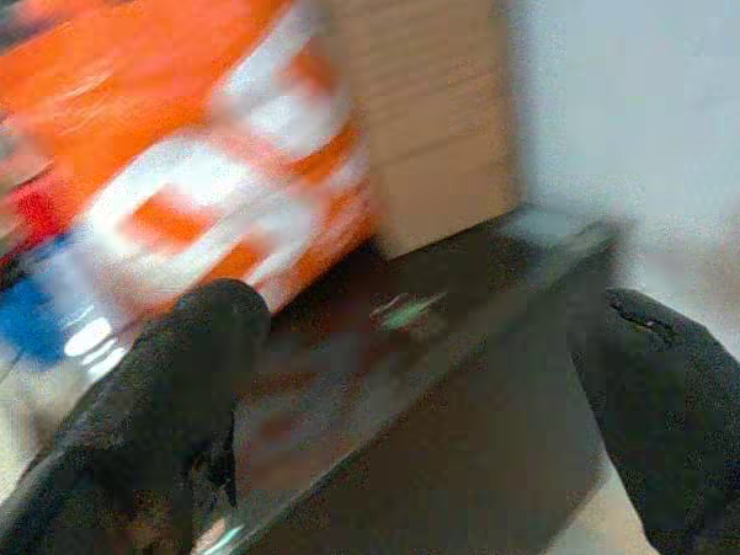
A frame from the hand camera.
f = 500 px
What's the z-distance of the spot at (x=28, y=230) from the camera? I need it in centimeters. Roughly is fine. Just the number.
52
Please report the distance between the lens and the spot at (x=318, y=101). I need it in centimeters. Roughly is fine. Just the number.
51
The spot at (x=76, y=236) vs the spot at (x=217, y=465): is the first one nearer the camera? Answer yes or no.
No
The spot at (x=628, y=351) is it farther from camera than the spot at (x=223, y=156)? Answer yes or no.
No
